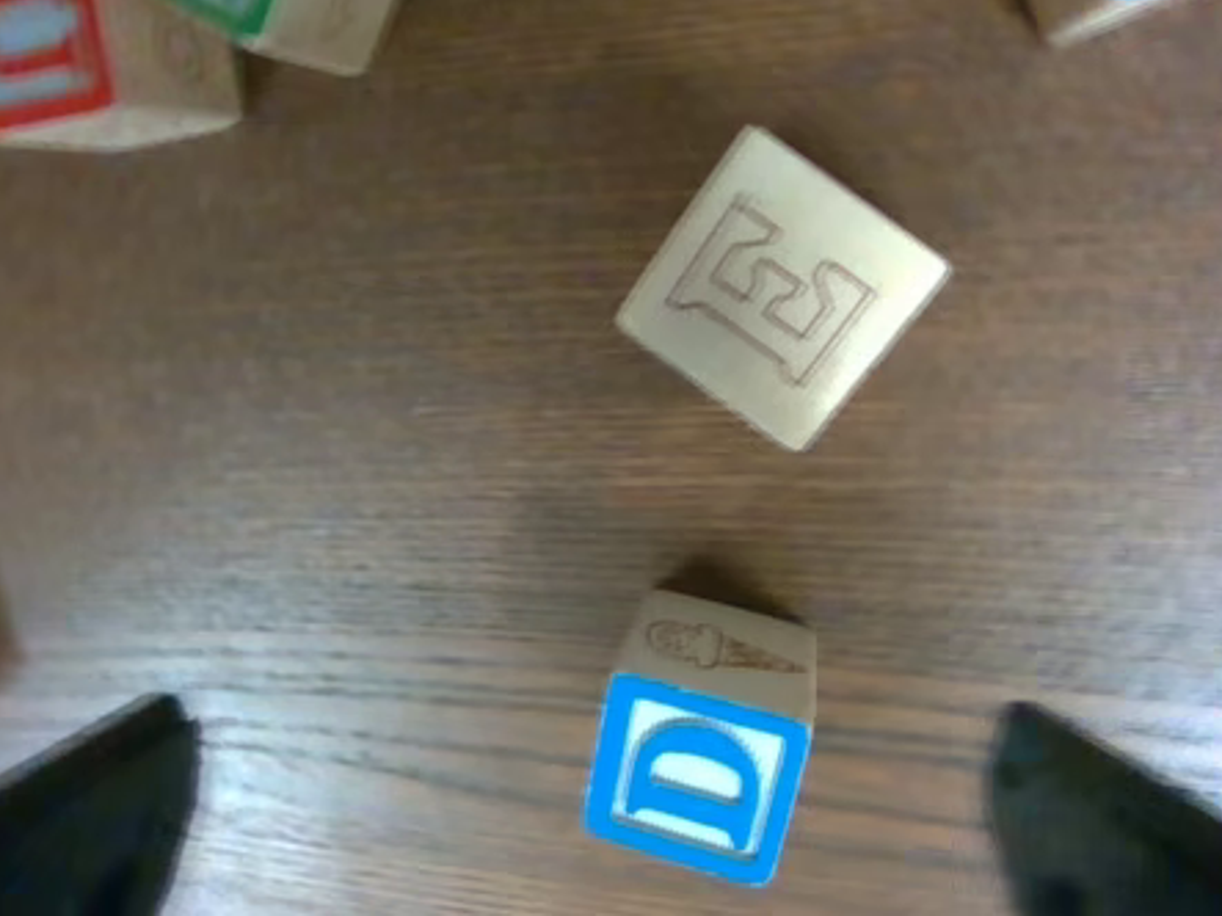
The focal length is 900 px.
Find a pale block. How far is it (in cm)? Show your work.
Location: (790, 282)
Endpoints: (710, 391), (852, 194)
Span in the image = √((852 − 710)² + (391 − 194)²) = 243 px
Actual span ≈ 3.0 cm
Distance = focal length × actual span ÷ span in the image = 900 × 3.0 ÷ 243 = 11.1 cm
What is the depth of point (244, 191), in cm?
16.2
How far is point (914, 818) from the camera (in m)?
0.157
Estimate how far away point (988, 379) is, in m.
0.138
